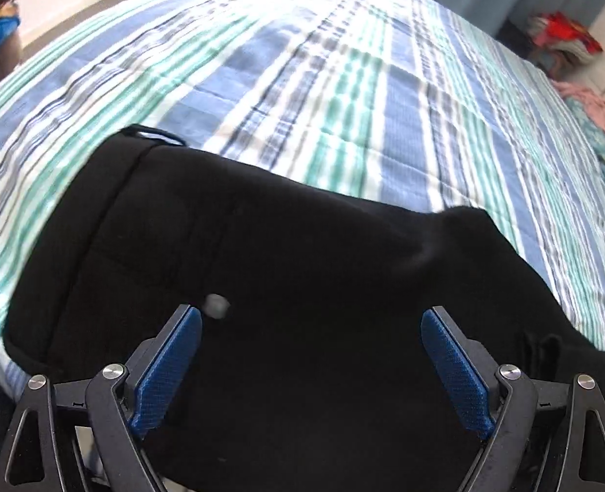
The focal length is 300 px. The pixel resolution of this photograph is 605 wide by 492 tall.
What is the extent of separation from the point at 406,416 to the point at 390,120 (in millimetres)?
306

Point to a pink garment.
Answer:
(589, 103)

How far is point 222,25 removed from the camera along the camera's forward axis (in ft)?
1.115

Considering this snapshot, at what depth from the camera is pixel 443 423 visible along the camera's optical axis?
6.15 inches

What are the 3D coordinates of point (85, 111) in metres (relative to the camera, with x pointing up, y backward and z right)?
(0.121, -0.208, -0.205)

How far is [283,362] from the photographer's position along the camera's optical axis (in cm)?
14.6

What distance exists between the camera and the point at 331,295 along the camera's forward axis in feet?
0.529

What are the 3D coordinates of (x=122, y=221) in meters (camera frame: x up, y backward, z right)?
(0.011, -0.130, -0.089)

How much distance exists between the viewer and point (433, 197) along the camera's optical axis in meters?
0.276

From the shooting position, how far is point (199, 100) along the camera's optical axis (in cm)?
25.5

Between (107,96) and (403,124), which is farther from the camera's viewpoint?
(403,124)

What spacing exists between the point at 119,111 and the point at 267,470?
11.66 inches

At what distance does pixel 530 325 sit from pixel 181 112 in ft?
1.234

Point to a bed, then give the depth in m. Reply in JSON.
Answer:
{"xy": [313, 64], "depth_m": 0.343}

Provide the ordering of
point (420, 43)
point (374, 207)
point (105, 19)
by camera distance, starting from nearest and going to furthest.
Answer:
1. point (374, 207)
2. point (105, 19)
3. point (420, 43)

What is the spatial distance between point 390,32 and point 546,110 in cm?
75.5

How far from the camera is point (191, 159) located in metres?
0.154

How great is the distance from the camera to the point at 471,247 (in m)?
0.216

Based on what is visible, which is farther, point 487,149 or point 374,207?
point 487,149
